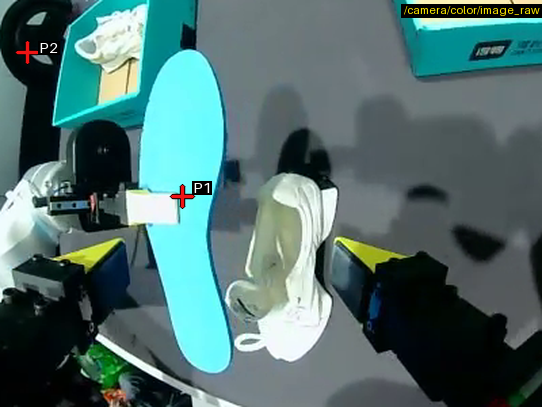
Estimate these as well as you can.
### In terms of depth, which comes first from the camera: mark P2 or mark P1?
Mark P1

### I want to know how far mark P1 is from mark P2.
2813 mm

